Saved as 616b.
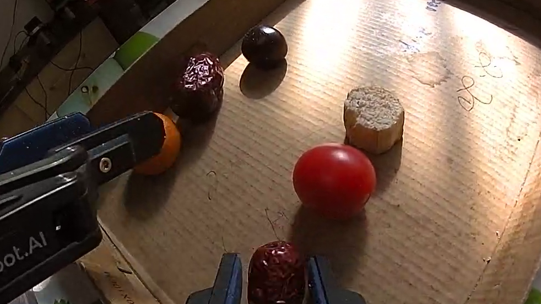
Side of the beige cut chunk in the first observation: right.
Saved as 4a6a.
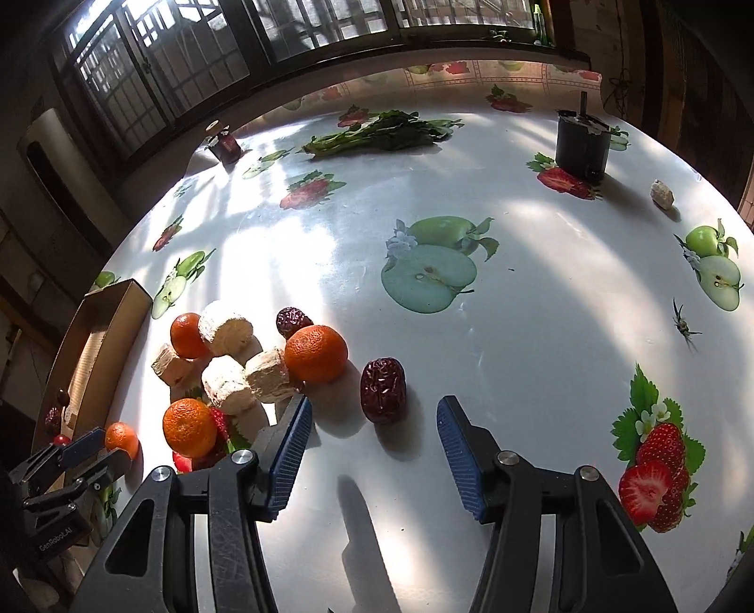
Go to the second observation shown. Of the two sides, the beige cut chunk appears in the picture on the left.
